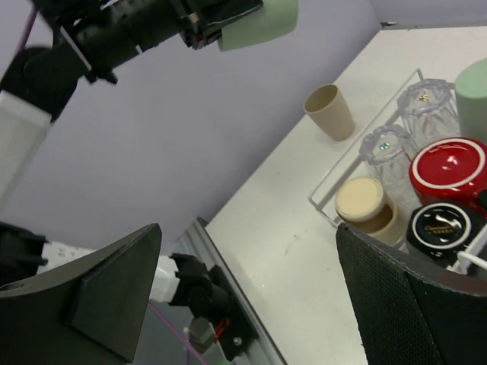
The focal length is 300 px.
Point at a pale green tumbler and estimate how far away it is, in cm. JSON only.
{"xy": [470, 84], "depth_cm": 31.6}
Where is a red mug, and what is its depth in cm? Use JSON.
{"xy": [449, 170], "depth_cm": 32.3}
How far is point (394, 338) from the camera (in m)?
0.09
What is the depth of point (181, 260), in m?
0.53
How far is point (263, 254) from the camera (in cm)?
60.7
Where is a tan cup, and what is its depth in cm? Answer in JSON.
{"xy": [329, 94], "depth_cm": 61.3}
